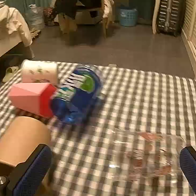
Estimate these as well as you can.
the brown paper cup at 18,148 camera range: 17.5 cm
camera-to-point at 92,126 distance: 29.4 cm
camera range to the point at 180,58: 155.1 cm
